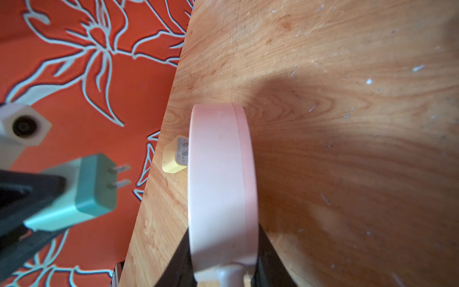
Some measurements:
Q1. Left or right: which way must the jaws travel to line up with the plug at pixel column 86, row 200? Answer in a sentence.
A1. To line up with the plug at pixel column 86, row 200, the gripper must shift left.

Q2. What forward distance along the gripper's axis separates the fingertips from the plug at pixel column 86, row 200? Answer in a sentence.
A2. Along where the gripper points, the separation between its tips and the plug at pixel column 86, row 200 is 0.6 in.

